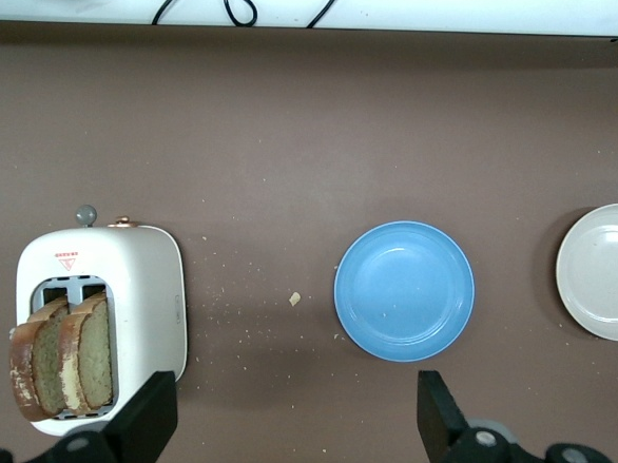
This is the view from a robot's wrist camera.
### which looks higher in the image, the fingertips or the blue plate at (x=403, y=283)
the blue plate at (x=403, y=283)

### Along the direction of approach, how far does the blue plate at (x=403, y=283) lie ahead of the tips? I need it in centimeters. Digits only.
42.3

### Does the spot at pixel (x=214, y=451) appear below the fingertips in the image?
yes

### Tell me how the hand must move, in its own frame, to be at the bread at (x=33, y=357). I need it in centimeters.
left: 25.8, down: 7.7, forward: 20.2

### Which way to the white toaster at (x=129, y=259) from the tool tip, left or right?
left

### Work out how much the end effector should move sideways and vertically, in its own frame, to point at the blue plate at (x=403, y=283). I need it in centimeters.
right: 12.4, down: 5.9

